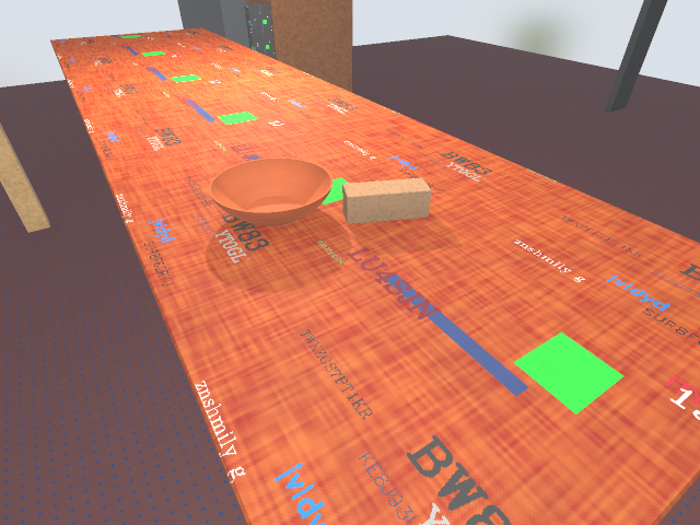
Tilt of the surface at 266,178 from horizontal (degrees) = 44
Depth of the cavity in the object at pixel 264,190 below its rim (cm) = 3.5
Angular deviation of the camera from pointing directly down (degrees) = 53
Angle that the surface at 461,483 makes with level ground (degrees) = 0
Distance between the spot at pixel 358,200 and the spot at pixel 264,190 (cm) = 12.9
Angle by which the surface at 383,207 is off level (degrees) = 90
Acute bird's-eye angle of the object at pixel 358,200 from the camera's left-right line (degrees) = 10
